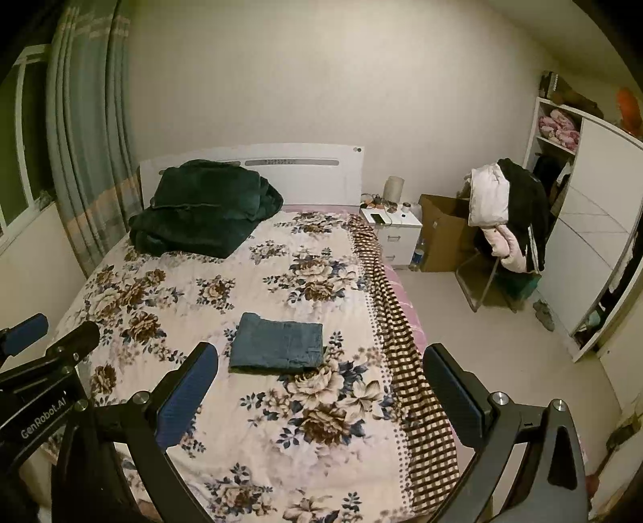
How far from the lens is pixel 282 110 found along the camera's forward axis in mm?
1460

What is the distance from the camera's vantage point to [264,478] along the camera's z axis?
0.48m

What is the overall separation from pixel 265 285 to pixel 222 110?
132.9cm

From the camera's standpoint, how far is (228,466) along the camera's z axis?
487mm

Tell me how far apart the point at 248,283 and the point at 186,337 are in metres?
0.38

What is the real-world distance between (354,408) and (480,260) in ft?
6.61

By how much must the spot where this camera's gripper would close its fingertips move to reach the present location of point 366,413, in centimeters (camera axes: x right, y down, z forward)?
(13.5, 38.8, 52.0)

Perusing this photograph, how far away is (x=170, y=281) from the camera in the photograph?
3.376 feet

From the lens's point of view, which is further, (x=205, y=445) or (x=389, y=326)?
(x=389, y=326)

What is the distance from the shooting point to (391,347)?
83.8 cm

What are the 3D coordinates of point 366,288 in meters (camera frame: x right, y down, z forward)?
(0.204, 0.070, 1.093)

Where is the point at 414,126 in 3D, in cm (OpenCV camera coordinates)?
(74.0, -114.7, 160.6)

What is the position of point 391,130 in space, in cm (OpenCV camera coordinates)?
(54.2, -109.1, 161.9)

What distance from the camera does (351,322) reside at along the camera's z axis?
0.93 m

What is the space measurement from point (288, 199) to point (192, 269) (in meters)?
0.95

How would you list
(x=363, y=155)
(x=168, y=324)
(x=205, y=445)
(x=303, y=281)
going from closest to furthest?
(x=205, y=445)
(x=168, y=324)
(x=303, y=281)
(x=363, y=155)

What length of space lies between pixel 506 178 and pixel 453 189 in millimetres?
691

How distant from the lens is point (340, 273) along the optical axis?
117.2 cm

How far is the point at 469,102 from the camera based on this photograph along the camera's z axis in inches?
56.67

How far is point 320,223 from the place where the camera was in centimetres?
156.9

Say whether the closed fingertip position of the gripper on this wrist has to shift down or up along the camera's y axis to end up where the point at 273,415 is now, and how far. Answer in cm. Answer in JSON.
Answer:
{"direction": "down", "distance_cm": 38.2}

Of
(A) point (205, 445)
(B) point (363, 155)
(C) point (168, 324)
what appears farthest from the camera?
(B) point (363, 155)

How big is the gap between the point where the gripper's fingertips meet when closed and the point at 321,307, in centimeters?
86.9

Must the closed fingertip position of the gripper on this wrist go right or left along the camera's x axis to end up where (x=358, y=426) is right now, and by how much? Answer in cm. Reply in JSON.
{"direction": "right", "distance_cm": 10.9}

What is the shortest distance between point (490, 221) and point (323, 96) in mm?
1462

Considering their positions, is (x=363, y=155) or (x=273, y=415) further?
(x=363, y=155)
